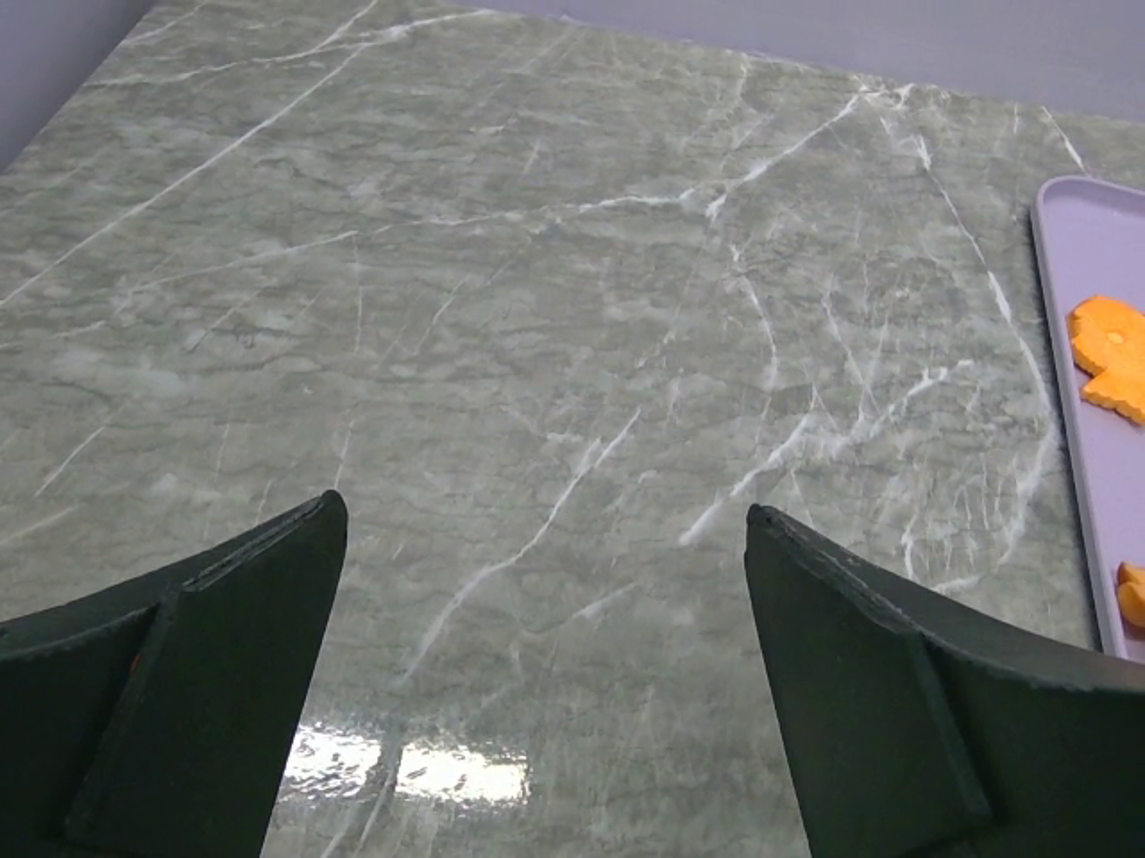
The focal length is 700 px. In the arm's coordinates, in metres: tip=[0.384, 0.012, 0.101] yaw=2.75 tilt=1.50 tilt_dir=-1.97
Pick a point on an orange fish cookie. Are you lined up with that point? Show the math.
Orange fish cookie: pixel (1106, 329)
Where the gripper would land if lowered straight down: (520, 649)
Error right in the image ≈ 0.248 m
Error up in the image ≈ 0.147 m
Image right, in the arm's axes = (cos(yaw), sin(yaw)) = (cos(2.75), sin(2.75)) = (-0.924, 0.382)
Image up, in the arm's axes = (-sin(yaw), cos(yaw)) = (-0.382, -0.924)
Move = error right × image right + error up × image up = 0.248 × (-0.924, 0.382) + 0.147 × (-0.382, -0.924) = (-0.285, -0.041) m
Target = tip + move = (0.384, 0.012) + (-0.285, -0.041) = (0.099, -0.029) m
Length of the move = √((-0.285)² + (-0.041)²) = 0.288 m
Lined up (within 0.02 m)? 0.288 ≥ 0.02, so no
